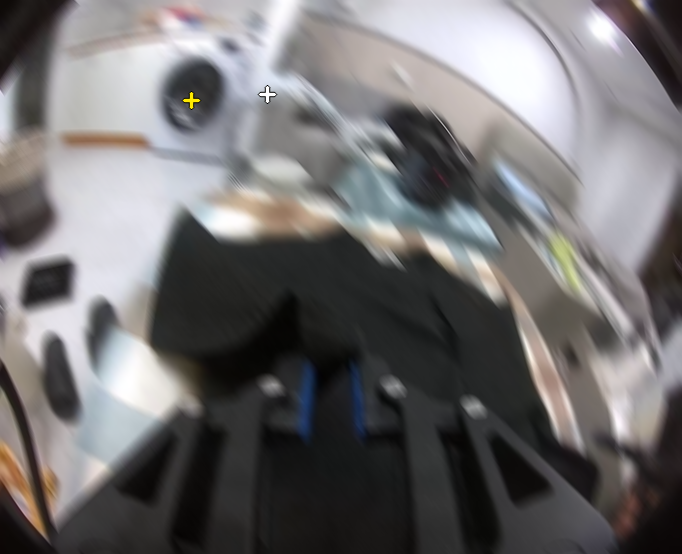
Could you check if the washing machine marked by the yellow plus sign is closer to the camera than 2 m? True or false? True
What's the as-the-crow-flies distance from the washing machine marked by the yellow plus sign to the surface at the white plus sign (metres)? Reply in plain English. It comes to 0.59 m.
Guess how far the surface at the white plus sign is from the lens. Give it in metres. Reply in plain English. About 1.19 m.
